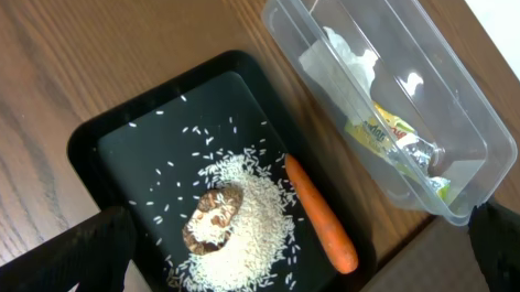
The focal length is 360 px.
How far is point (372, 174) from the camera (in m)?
0.427
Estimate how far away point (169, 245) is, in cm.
33.5
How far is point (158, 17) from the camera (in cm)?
38.7
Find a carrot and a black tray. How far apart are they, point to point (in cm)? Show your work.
Carrot: pixel (336, 242), depth ≈ 36.7 cm
Black tray: pixel (118, 151), depth ≈ 34.0 cm
Gap across the image ≈ 23.2 cm
Depth gap = 36.7 - 34.0 = 2.7 cm
Total distance = √(gap across the image² + depth gap²) = √(23.2² + 2.7²) = 23.4 cm
